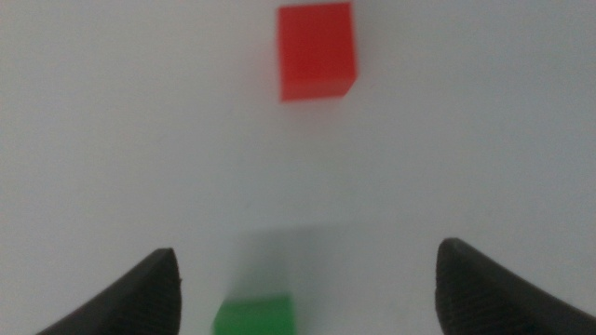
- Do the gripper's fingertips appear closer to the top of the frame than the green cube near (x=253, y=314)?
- Yes.
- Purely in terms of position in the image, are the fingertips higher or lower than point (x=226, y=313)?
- Higher.
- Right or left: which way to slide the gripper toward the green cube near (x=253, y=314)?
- Left.
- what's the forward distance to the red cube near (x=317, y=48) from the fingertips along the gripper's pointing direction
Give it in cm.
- ~18.1 centimetres.
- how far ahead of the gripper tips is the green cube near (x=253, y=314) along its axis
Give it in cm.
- ~12.2 centimetres.
